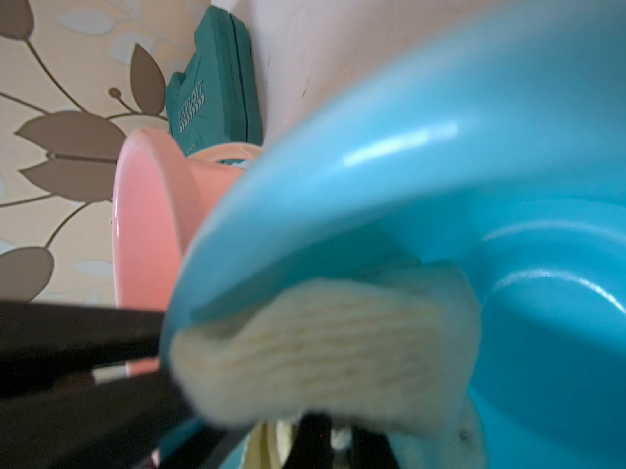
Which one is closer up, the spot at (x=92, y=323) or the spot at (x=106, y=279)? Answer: spot at (x=92, y=323)
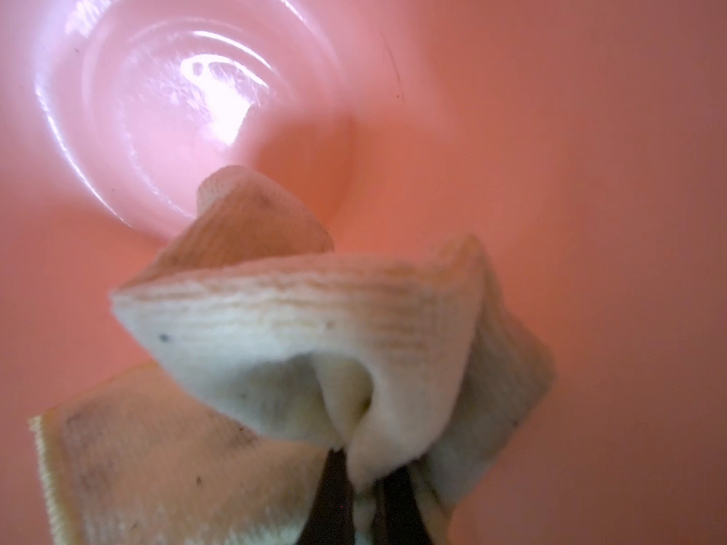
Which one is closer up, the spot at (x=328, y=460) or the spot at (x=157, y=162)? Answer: spot at (x=328, y=460)
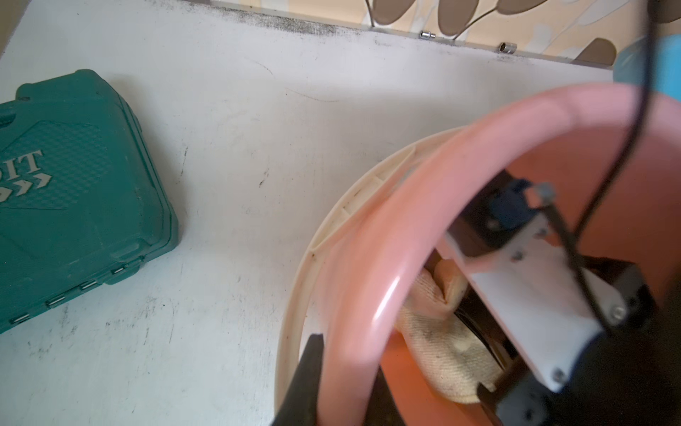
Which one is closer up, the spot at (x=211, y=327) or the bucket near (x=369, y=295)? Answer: bucket near (x=369, y=295)
